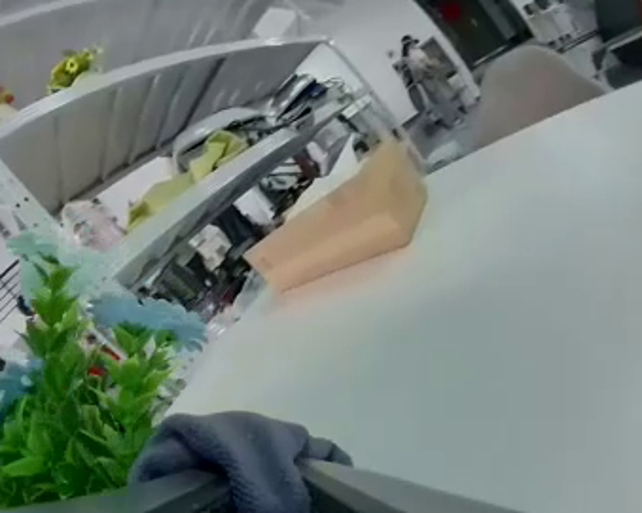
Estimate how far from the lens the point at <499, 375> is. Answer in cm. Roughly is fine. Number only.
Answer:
12
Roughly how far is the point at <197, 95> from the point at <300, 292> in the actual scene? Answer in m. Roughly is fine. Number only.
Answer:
1.27
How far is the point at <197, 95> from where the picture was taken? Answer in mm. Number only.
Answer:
1210
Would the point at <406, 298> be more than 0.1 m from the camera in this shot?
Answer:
yes
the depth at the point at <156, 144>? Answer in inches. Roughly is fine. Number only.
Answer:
50
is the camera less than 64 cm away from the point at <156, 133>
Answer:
no
